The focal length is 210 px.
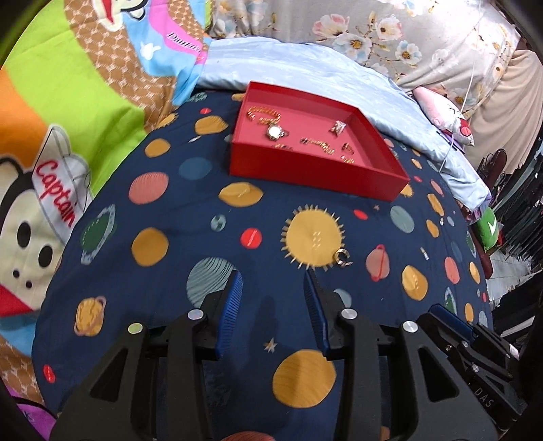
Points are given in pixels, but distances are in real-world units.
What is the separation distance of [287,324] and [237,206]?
0.126 m

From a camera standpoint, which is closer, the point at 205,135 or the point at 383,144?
the point at 205,135

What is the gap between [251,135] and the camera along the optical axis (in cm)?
30.1

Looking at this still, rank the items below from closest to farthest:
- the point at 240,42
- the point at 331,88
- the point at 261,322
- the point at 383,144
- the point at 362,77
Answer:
the point at 261,322
the point at 383,144
the point at 331,88
the point at 240,42
the point at 362,77

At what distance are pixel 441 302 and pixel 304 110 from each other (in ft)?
1.398

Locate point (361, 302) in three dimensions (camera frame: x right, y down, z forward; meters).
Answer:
(0.089, 0.082, 0.182)

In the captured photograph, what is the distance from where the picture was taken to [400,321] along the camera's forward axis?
0.176 meters

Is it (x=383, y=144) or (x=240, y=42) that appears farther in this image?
(x=240, y=42)

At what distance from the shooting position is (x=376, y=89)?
29.31 inches

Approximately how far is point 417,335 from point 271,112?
1.292 ft

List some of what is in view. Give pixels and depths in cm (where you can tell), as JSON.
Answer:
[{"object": "pink plush", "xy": [444, 111]}, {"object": "pale blue quilt", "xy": [305, 68], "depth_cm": 57.9}, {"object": "gold bracelet", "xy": [263, 113]}, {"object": "gold ring", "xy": [342, 258]}, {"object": "gold watch", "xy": [275, 132], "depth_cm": 30.2}, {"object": "red tray", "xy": [305, 173], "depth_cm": 23.7}]

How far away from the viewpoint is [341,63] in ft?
2.691

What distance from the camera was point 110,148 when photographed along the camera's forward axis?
0.670 ft

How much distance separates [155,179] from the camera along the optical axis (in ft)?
0.706

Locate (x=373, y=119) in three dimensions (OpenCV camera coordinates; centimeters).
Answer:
(25.1, -24.7, 42.6)

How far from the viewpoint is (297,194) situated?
242 millimetres

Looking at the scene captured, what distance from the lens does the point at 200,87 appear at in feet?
1.245

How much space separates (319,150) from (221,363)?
0.314 meters
